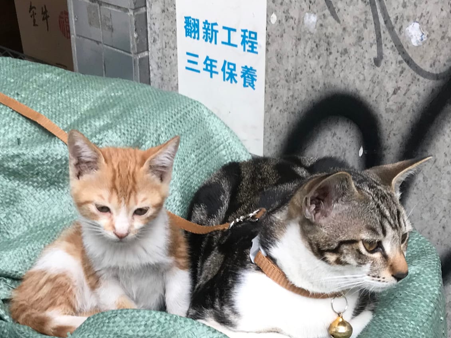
<question>What's the z-distance of the brown leash strap at pixel (65, 140) from the camera?
A) 4 ft
B) 3 ft
C) 2 ft
D) 6 ft</question>
<answer>A)</answer>
<question>Work out how far pixel (327, 123) is from the camera's viewpoint.
A) 7 ft
B) 4 ft</question>
<answer>B)</answer>
<question>Between the cardboard box at pixel (43, 16) and the tabby cat at pixel (302, 244), which is further from where the shot was taken?
A) the cardboard box
B) the tabby cat</question>
<answer>A)</answer>
<question>What's the range from the camera to the white paper tag at pixel (222, 33)?
A) 15 ft
B) 8 ft
C) 2 ft
D) 4 ft</question>
<answer>D)</answer>
<question>How far does pixel (122, 33) lie from the point of view of this shot?
A) 27 ft
B) 8 ft
C) 5 ft
D) 15 ft</question>
<answer>C)</answer>
<question>Find the distance between pixel (255, 91) and the camera.
A) 4 ft
B) 6 ft
C) 3 ft</question>
<answer>A)</answer>
<question>What's the depth to pixel (246, 319)?
A) 3 ft
B) 2 ft</question>
<answer>A)</answer>
<question>How far is pixel (327, 123) located from the cardboard box at pixel (43, 16)?
A) 2 ft
B) 8 ft
C) 4 ft
D) 1 ft</question>
<answer>A)</answer>
